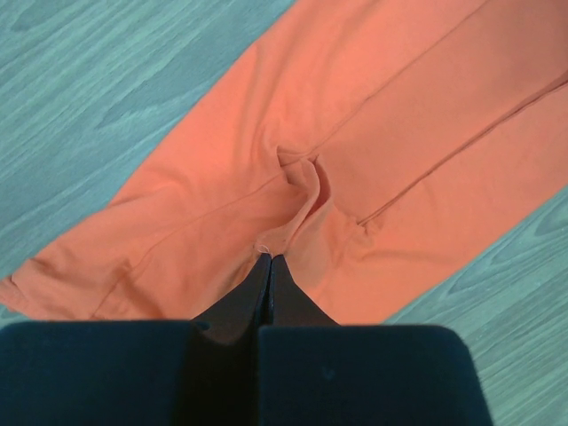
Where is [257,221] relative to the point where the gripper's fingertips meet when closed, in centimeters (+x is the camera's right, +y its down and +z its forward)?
(-1.8, -1.3, 13.3)

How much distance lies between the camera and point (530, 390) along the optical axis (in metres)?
0.320

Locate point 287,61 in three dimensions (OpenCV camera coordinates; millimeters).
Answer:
(1, -121, 267)

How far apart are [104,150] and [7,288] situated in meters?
0.125

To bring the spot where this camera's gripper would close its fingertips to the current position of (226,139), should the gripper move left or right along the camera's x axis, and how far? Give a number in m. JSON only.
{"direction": "left", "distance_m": 0.041}

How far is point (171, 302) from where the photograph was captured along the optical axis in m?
0.289

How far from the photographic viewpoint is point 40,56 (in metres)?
0.268

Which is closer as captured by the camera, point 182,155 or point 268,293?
point 268,293

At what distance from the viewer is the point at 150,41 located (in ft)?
0.882

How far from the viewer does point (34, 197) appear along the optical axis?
282 mm

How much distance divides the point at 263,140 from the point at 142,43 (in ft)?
0.400

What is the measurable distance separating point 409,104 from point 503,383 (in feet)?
0.882

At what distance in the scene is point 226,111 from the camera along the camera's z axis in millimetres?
269

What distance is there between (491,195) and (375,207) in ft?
0.325

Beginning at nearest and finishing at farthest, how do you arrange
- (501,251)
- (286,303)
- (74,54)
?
(286,303)
(74,54)
(501,251)

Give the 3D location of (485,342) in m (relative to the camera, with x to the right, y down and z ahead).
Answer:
(0.180, 0.113, 0.312)

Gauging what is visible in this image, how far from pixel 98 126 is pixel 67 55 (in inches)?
2.28

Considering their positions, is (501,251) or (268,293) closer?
(268,293)

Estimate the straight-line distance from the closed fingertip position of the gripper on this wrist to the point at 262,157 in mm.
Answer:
137

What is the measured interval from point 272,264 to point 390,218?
190 mm

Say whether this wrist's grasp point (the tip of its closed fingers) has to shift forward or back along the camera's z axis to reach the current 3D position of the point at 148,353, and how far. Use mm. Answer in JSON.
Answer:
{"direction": "back", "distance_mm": 117}

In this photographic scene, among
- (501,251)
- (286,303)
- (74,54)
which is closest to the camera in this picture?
(286,303)

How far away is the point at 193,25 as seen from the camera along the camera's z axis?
0.268 metres

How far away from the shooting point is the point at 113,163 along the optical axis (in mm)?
280

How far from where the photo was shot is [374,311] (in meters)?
0.301

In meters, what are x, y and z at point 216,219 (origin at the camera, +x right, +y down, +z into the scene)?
(-0.057, 0.001, 0.281)

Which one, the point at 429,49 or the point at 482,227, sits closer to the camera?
the point at 429,49
